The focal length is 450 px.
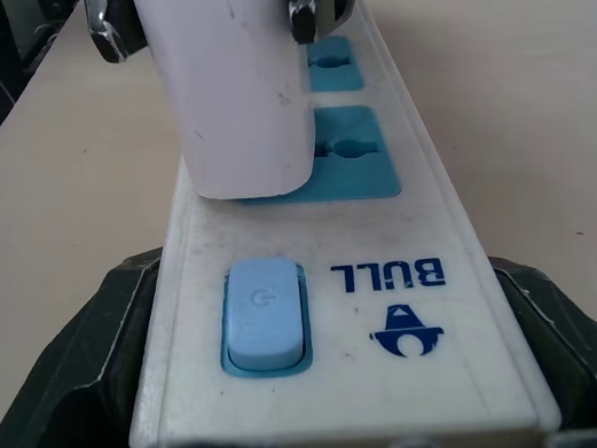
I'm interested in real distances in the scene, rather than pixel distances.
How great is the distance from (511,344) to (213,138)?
0.184 ft

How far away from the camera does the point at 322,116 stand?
0.340ft

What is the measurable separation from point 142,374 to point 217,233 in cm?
2.7

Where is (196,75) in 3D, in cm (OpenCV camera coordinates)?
(-1.6, -2.3, 6.8)

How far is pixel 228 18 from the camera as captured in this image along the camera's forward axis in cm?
6.3

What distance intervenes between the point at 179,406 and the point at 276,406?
0.51 inches

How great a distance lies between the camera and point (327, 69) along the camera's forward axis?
120 millimetres

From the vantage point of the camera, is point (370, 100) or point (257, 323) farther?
point (370, 100)

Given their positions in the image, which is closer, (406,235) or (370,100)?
(406,235)

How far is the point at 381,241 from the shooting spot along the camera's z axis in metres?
0.079

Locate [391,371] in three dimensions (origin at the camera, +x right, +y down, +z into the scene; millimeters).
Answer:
(13, 21, 65)

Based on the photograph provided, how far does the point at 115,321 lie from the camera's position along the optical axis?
0.067 metres

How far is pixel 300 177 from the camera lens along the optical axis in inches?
3.30

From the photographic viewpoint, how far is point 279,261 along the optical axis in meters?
0.073

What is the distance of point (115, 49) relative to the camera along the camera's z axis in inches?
2.65

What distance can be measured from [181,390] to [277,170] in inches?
1.56

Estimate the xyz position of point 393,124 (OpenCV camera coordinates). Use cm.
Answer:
(2.1, -2.3, 10.3)

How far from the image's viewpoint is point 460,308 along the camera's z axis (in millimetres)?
70

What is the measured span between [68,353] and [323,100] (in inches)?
3.04

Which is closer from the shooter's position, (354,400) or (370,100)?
(354,400)
